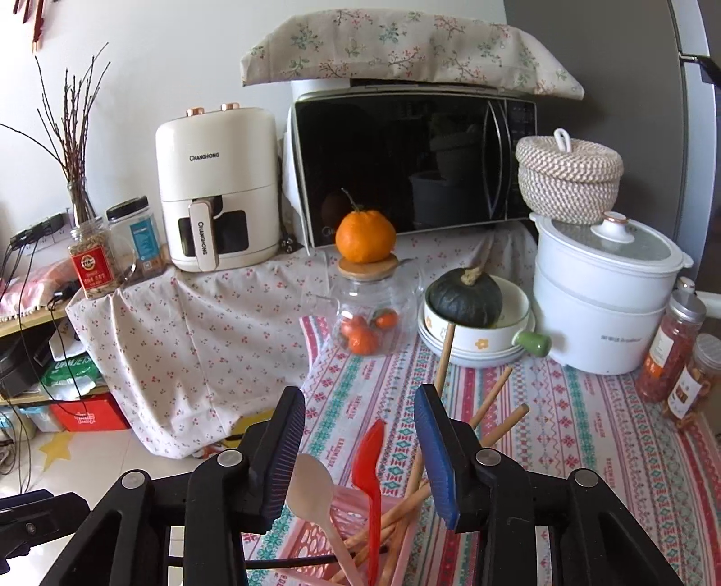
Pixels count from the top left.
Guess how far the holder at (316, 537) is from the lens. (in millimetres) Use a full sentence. Seen from the camera, the holder at (316, 537) lies at a depth of 196 millimetres.
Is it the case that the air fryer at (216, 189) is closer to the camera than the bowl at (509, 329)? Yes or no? no
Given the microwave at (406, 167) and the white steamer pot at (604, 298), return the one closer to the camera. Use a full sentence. Measured from the camera, the closer of the microwave at (406, 167) and the white steamer pot at (604, 298) is the white steamer pot.
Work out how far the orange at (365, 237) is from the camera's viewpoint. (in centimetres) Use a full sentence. The camera is separated from the orange at (365, 237) by 43.3 centimetres.
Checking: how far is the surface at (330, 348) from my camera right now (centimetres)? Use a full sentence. The z-distance from the camera to the surface at (330, 348) is 51.2 centimetres.
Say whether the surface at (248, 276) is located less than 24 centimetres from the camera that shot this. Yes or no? no
